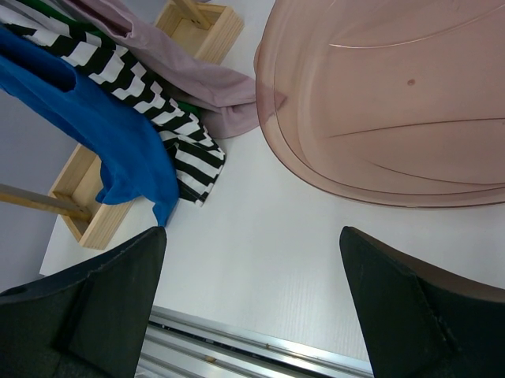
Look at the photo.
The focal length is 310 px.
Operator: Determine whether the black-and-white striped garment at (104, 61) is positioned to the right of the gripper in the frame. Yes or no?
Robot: No.
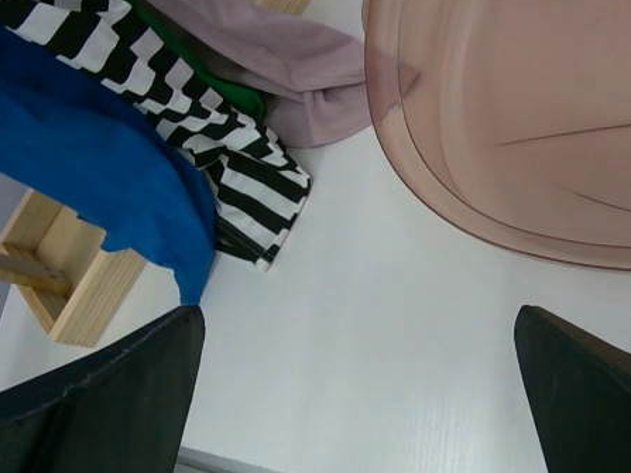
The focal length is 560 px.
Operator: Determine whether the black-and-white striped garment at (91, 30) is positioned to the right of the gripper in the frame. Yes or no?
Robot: No.
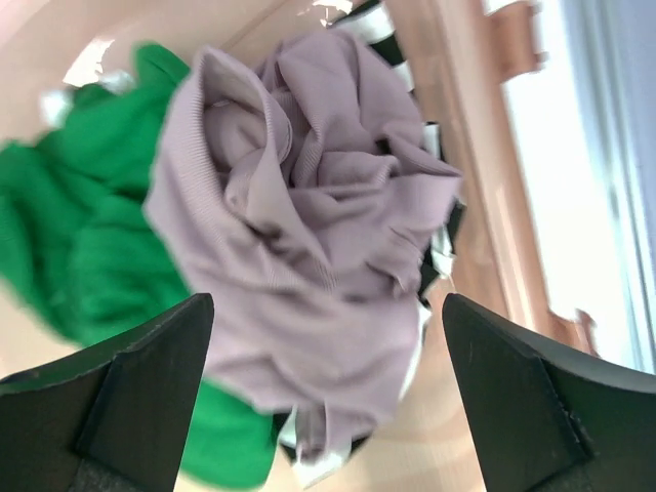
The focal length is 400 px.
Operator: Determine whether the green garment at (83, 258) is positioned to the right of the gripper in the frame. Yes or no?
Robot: No.
